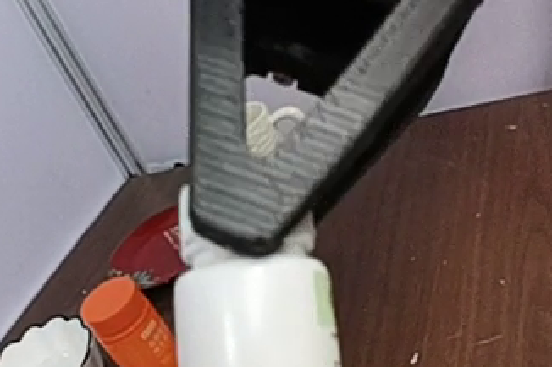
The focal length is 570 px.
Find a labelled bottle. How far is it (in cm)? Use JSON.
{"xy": [121, 318], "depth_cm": 42.5}
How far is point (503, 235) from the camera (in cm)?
43.6
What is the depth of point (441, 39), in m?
0.094
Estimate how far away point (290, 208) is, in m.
0.094
